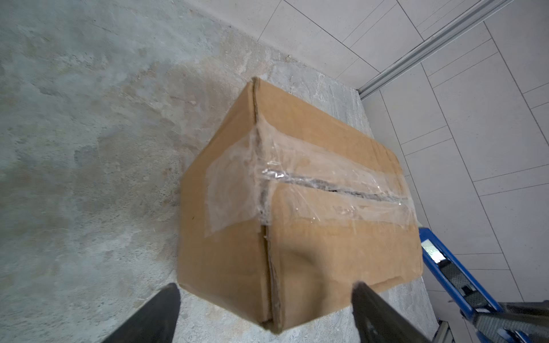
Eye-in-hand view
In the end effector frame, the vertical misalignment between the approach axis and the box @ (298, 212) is 2.7 centimetres up.
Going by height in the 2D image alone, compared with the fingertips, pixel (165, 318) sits lower.
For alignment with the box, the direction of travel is right.
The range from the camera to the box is 10.4 centimetres.
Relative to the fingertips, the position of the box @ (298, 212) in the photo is higher.
